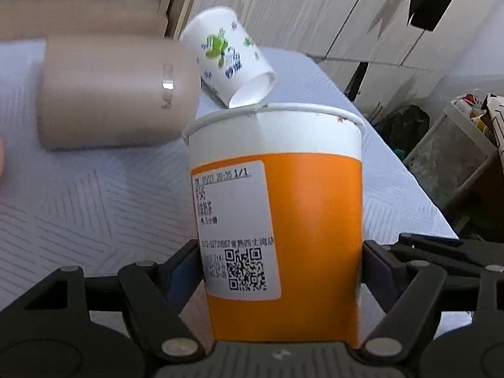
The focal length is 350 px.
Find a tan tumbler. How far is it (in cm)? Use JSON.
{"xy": [117, 91], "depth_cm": 18.4}
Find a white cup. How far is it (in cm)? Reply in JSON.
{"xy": [228, 56], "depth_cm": 28.4}
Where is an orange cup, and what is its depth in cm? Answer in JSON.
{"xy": [275, 212], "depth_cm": 11.0}
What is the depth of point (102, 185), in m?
0.205
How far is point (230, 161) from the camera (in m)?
0.113
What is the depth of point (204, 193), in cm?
12.0
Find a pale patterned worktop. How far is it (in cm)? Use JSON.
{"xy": [18, 232], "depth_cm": 15.7}
